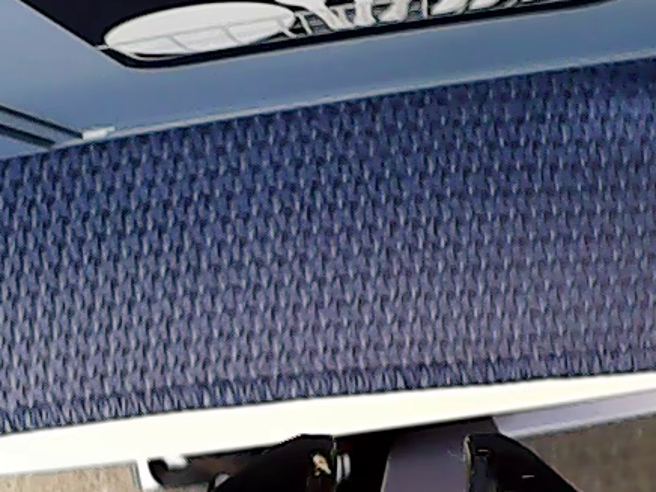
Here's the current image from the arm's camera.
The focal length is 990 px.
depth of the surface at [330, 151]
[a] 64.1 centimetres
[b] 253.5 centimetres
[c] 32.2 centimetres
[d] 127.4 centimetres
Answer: c
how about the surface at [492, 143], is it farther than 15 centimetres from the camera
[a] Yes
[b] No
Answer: a
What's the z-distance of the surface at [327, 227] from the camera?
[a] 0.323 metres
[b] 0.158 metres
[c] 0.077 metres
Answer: a
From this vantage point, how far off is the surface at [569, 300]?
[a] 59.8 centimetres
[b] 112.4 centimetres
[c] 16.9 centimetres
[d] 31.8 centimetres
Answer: d
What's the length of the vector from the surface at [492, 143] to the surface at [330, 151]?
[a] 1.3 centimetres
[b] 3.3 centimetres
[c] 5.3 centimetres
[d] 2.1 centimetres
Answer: c
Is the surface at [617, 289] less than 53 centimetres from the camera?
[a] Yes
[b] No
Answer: a
